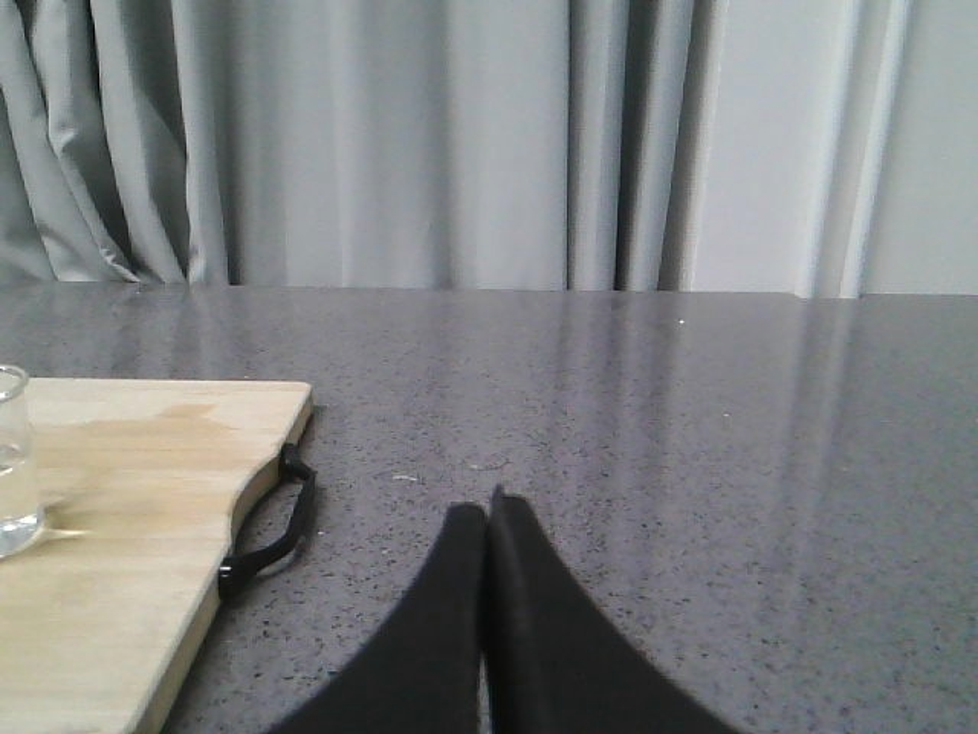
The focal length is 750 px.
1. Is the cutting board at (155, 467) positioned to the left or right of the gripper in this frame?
left
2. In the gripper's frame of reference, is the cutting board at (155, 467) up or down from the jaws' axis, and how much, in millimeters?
98 down
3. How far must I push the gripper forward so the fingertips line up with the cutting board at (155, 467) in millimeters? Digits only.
204
